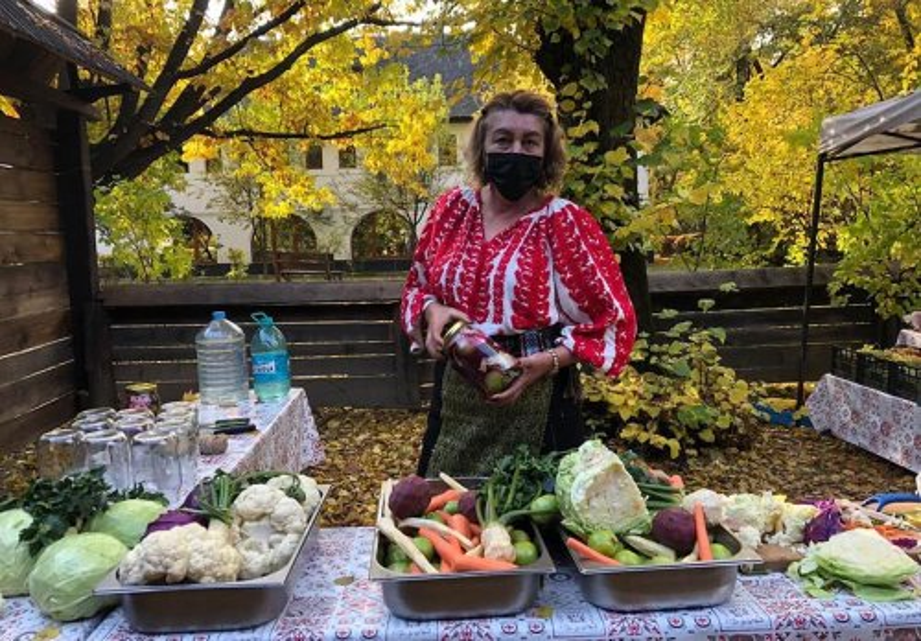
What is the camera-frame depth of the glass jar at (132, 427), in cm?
235.0
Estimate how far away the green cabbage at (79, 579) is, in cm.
141.9
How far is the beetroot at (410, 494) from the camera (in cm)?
160.2
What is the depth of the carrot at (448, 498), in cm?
167.1
